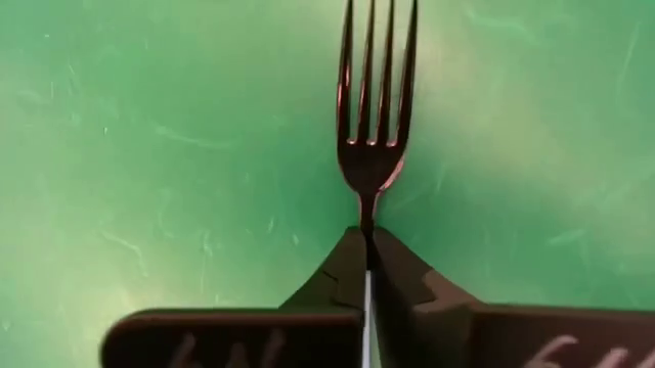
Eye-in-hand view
**Measure how far the fork at (369, 164) and the surface at (76, 95) are from each other. [cm] Tell me briefly.**
Best guess: 9.9 centimeters.

**What depth does the camera see the fork at (369, 164) at? [cm] Tell me briefly.**
About 9.9 centimeters from the camera.

**in the picture how much farther away the surface at (83, 303) is than the surface at (530, 93)
[cm] Answer in a sentence.**
My estimate is 2.2 centimeters.

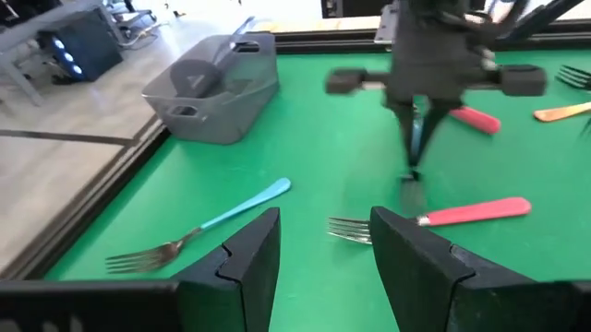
**Measure how far the surface at (126, 18) and the blue-handled fork at (199, 231) are from each other. [cm] Tell me briefly.**
Best guess: 411.3 centimeters.

**What depth does the camera see the blue-handled fork at (199, 231) at? [cm] Tell me briefly.**
About 32.5 centimeters from the camera.

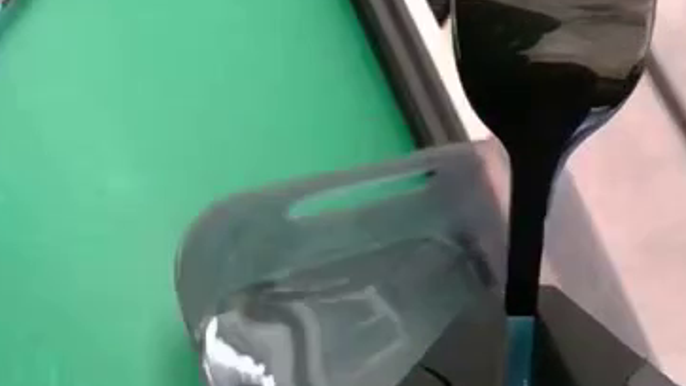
**Measure how far the surface at (382, 140) and the surface at (171, 97) are from each other. [cm] Tell me briefly.**
Best guess: 9.5 centimeters.

**What depth does the camera see the surface at (380, 248) at? [cm] Tell me briefly.**
About 26.9 centimeters from the camera.

